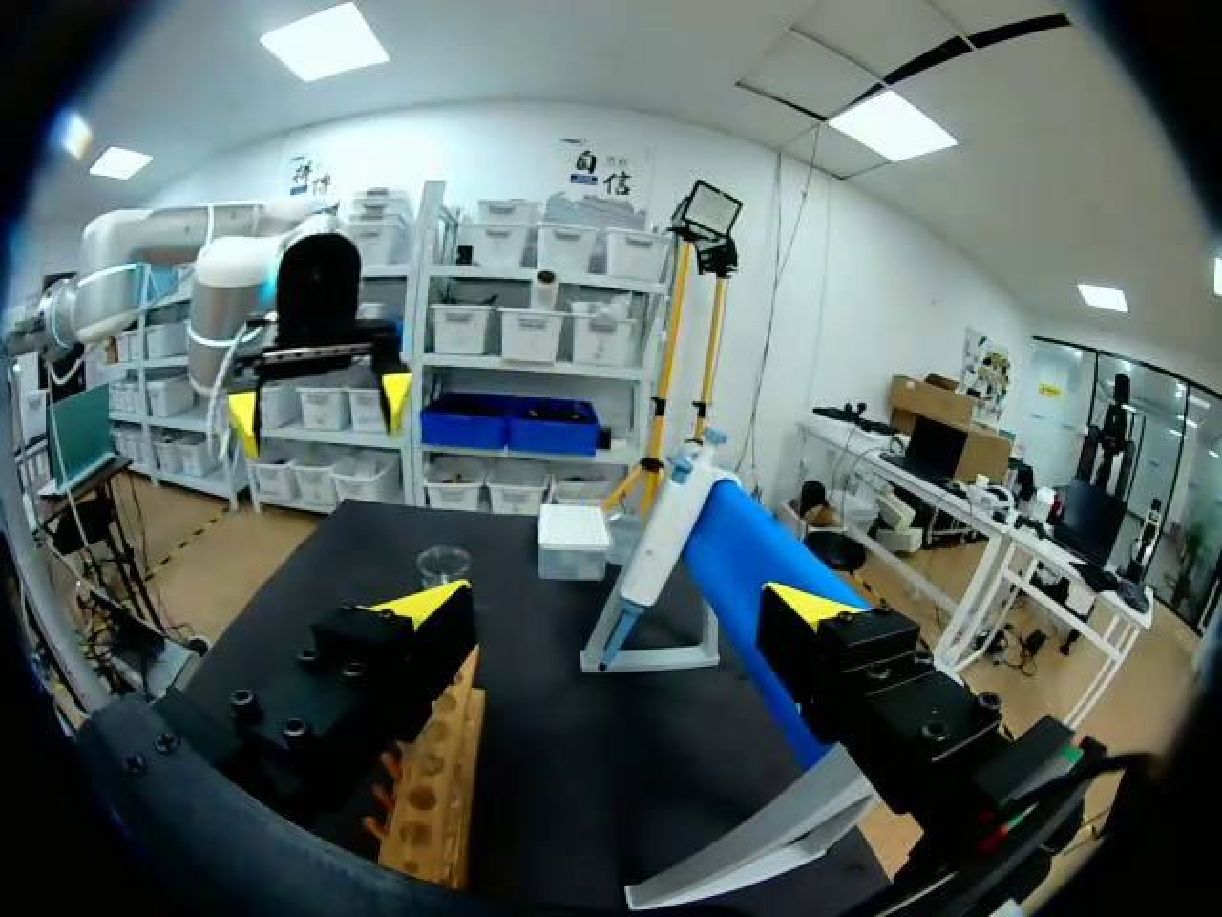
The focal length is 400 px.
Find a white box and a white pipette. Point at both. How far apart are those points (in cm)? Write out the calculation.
White box: at (575, 541), depth ~ 57.3 cm
White pipette: at (659, 522), depth ~ 28.6 cm
Offset in the image plane ~ 12.5 cm
Depth offset = 57.3 - 28.6 = 28.7 cm
Straight-line distance = sqrt(offset in the image plane**2 + depth offset**2) = sqrt(12.5**2 + 28.7**2) = 31.3 cm
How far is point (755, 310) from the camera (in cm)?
238.7
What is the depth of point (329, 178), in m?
1.68
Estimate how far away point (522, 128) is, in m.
1.85
